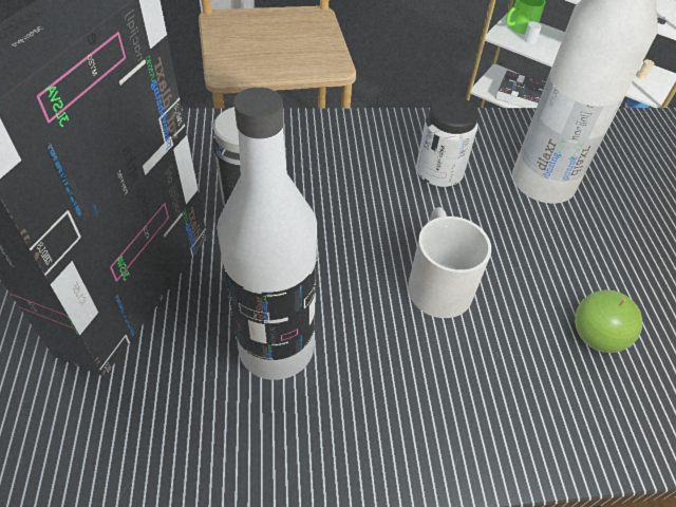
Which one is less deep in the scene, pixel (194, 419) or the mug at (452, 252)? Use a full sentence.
Comparing pixel (194, 419) and the mug at (452, 252), the smaller distance from the camera belongs to pixel (194, 419).
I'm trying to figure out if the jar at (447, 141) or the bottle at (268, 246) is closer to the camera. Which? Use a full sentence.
When the jar at (447, 141) and the bottle at (268, 246) are compared by distance to the camera, the closer is the bottle.
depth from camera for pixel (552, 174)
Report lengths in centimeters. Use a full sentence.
The depth of pixel (552, 174) is 70.7 centimeters.
